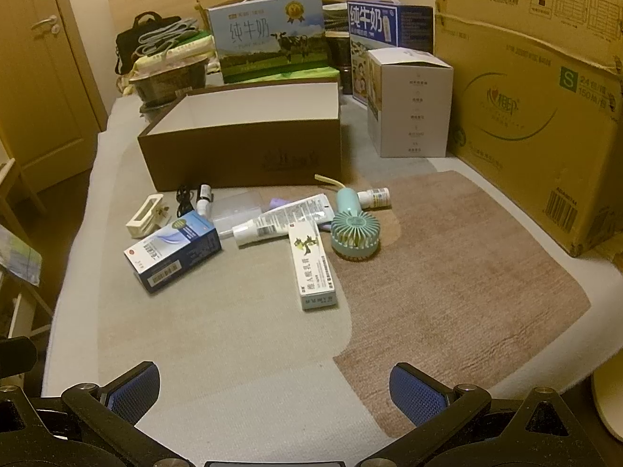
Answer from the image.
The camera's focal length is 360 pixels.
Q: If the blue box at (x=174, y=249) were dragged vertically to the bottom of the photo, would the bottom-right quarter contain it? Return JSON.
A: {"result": "no"}
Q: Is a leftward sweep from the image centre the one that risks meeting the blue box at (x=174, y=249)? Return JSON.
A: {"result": "yes"}
